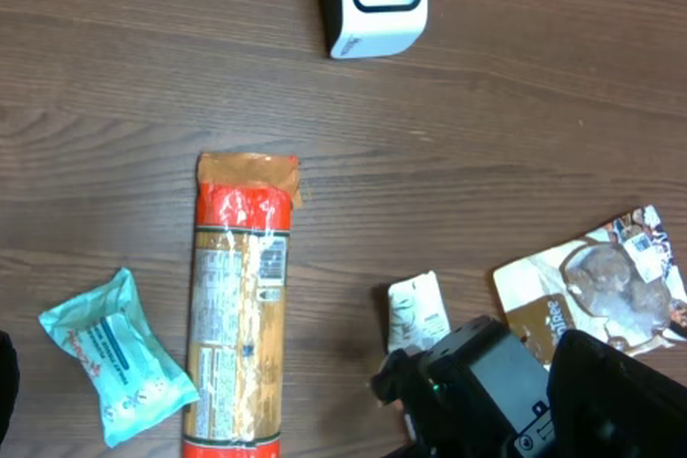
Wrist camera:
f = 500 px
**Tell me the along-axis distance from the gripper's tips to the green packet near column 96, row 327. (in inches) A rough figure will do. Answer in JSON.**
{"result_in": 9}

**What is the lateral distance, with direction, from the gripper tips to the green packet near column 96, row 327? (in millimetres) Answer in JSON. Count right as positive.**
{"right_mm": -143}

